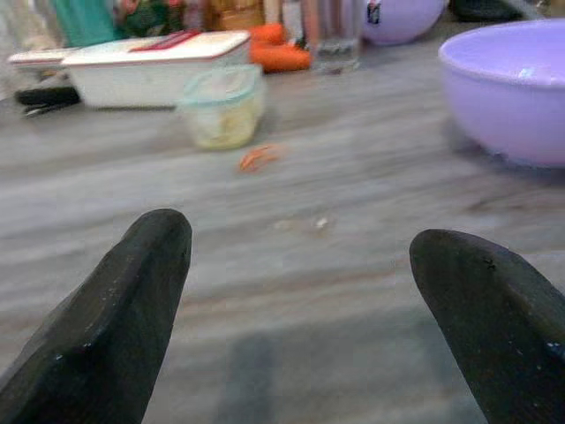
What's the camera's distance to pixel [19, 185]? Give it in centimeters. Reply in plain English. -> 27.7cm or so.
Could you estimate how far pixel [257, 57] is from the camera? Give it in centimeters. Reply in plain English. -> It's 43.8cm away.
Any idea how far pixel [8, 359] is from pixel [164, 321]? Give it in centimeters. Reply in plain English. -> About 11.1cm apart.
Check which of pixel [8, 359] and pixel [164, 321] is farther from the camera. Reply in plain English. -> It's pixel [8, 359].
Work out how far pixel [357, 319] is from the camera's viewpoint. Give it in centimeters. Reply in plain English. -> Somewhere near 14.1cm.
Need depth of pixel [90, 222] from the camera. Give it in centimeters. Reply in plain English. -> 22.2cm or so.
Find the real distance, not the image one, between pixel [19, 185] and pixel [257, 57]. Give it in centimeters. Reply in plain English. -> Estimated: 29.0cm.
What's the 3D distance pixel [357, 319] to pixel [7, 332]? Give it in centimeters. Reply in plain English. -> Straight line: 15.2cm.
